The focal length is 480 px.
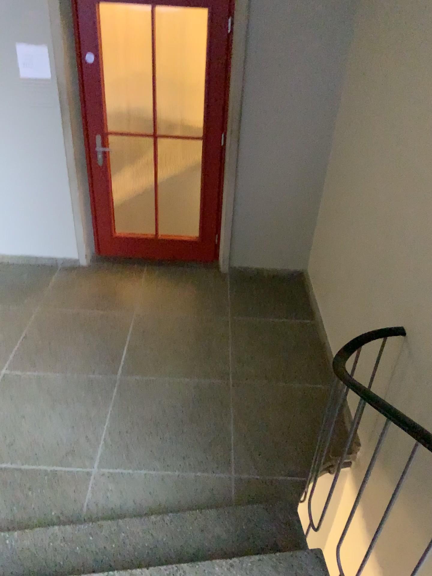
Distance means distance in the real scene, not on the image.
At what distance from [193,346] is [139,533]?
4.71ft

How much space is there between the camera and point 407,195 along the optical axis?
2195mm

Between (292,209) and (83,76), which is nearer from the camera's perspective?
(83,76)

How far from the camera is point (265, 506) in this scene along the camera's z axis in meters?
2.29

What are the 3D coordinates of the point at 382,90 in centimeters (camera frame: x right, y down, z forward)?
(89, -102, 254)

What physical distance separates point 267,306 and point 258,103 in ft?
5.01

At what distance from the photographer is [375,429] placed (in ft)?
8.30

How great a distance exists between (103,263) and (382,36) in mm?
2748

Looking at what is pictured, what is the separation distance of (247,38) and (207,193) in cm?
123

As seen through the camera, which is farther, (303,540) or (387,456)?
(387,456)

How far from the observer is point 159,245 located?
4.23 m

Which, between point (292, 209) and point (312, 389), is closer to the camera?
point (312, 389)

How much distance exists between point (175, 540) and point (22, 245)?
2858mm

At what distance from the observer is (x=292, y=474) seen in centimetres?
253

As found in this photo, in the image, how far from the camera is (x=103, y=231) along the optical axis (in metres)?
4.13

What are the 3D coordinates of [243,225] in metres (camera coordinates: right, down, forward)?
(0.23, -0.47, 3.95)

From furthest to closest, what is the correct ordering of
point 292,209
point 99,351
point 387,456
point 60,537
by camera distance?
point 292,209 → point 99,351 → point 387,456 → point 60,537

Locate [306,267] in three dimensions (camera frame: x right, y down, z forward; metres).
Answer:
(0.79, -0.12, 4.17)

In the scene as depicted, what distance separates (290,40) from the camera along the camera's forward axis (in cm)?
320

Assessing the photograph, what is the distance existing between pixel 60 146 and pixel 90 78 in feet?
1.75

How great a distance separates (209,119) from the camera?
3.66 metres

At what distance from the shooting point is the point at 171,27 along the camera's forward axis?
333 cm

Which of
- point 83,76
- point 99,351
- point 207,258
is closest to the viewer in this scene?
point 99,351
